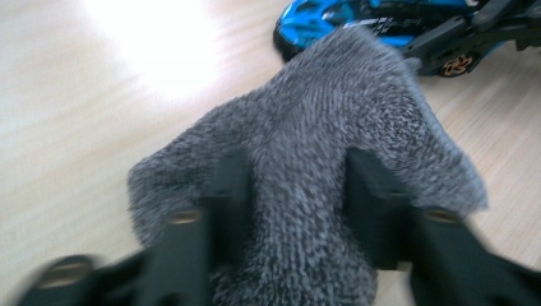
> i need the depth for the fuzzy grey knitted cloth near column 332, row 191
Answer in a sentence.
Relative to the camera, the fuzzy grey knitted cloth near column 332, row 191 sits at a depth of 93mm.
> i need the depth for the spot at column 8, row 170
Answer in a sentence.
Relative to the camera, the spot at column 8, row 170 sits at a depth of 135mm.
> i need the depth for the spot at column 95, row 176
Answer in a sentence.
Relative to the camera, the spot at column 95, row 176 sits at a depth of 136mm.
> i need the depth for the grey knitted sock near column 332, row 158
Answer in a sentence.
Relative to the camera, the grey knitted sock near column 332, row 158 sits at a depth of 98mm.
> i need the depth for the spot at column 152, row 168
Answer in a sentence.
Relative to the camera, the spot at column 152, row 168 sits at a depth of 110mm.
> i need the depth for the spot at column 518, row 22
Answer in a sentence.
Relative to the camera, the spot at column 518, row 22 sits at a depth of 148mm.
